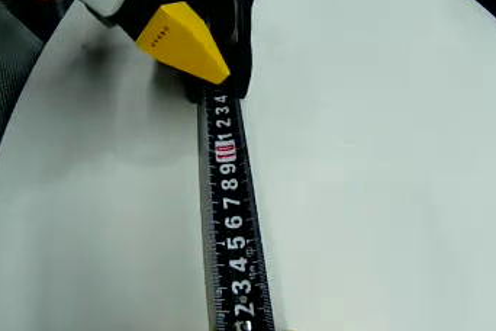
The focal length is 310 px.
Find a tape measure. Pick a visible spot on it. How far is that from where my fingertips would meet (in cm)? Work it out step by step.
Where the fingertips would meet: pixel (249, 330), depth ≈ 12.5 cm
Tape measure: pixel (238, 286), depth ≈ 12.2 cm
Ahead = object depth - fingertip depth = 12.2 - 12.5 = -0.3 cm
Right of the fingertips ≈ -0.5 cm
Down from the fingertips ≈ -2.2 cm
Straight-line distance = √(ahead² + right² + down²) = √((-0.3)² + (-0.5)² + (-2.2)²) = 2.3 cm
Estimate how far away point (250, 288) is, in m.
0.122
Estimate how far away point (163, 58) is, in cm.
14.4
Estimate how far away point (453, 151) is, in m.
0.171
